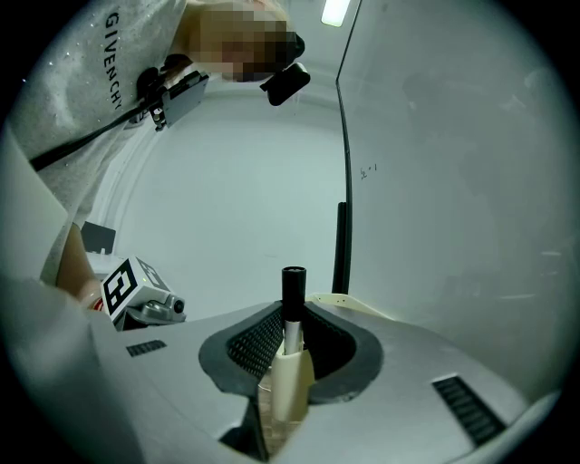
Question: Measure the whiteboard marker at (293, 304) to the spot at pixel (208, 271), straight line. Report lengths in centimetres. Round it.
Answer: Somewhere around 132 cm.

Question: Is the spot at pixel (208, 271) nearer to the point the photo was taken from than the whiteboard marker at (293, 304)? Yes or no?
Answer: no

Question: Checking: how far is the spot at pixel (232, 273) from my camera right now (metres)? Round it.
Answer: That's 1.16 m.

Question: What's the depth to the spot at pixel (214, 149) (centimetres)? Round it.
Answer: Close to 128 cm.

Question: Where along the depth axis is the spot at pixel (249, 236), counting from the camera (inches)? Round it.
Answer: I'd estimate 48 in.

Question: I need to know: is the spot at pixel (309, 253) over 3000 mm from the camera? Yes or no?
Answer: no

